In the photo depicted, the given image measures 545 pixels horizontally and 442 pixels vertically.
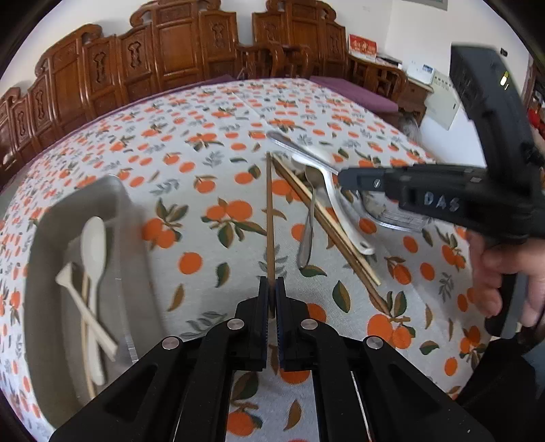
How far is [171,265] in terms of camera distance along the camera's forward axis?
16.1cm

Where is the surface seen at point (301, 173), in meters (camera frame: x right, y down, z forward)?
(0.034, -0.068, 0.240)

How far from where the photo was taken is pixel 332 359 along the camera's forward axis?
6.0 cm

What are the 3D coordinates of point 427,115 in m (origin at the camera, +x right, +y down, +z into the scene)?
(1.265, -0.942, 1.155)

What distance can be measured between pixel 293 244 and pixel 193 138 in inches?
9.15

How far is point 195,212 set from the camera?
19.6cm

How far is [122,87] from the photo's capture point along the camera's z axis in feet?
2.350

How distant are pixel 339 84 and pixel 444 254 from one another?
46.93 inches

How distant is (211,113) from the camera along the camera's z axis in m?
0.350

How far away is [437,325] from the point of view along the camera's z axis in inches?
5.26

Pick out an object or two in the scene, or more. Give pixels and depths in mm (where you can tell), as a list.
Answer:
- brown chopstick [270, 221]: 188 mm
- grey tray [44, 238]
- small metal spoon [306, 238]: 185 mm
- white spoon [93, 245]: 145 mm

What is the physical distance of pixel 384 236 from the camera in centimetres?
19.2

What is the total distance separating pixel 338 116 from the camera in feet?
1.233

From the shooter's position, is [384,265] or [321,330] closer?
[321,330]

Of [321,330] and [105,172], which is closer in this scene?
[321,330]

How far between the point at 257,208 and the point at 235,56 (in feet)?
3.985

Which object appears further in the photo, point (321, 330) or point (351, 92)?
point (351, 92)

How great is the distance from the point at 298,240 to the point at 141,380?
158mm
